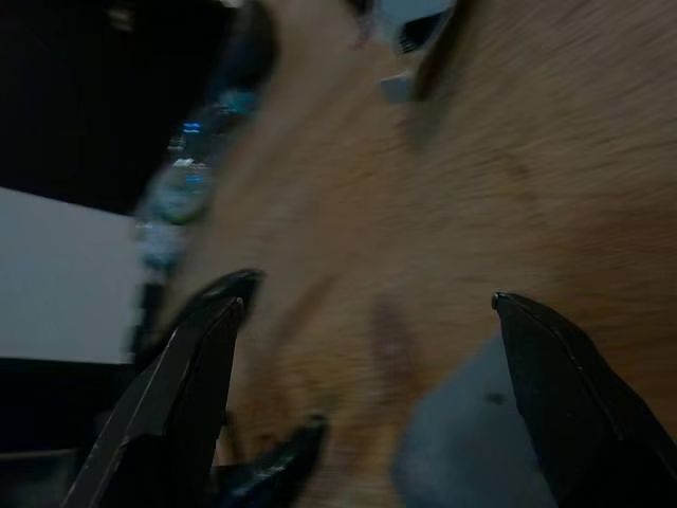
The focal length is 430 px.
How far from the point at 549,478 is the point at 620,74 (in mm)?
100

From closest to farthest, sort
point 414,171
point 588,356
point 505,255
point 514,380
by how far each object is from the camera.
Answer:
point 588,356, point 514,380, point 505,255, point 414,171

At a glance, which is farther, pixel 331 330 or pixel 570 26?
pixel 331 330

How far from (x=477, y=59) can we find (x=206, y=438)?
6.01 inches

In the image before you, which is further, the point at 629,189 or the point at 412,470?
the point at 412,470

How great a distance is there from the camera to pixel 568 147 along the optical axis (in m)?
0.120

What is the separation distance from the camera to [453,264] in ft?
0.482

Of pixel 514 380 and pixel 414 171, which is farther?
pixel 414 171

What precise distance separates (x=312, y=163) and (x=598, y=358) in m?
0.213

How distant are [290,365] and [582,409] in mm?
172

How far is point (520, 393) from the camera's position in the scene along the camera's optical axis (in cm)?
9.6

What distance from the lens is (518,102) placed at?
0.140 m

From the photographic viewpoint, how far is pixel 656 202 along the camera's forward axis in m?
0.098

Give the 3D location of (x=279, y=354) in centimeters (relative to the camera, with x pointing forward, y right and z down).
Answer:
(24.2, -3.3, 5.9)

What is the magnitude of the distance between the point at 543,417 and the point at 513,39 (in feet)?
0.410

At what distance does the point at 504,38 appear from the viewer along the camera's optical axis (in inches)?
6.01

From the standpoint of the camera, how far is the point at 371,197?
20.1 cm

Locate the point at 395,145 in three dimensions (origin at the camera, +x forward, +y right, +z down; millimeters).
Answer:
(195, 26, -47)

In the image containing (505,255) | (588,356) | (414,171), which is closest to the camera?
(588,356)

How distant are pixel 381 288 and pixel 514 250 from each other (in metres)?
0.063

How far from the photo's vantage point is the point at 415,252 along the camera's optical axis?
0.166 m

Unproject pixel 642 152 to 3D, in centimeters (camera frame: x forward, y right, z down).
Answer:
(10.3, 7.3, -2.3)

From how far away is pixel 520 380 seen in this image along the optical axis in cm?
9.7
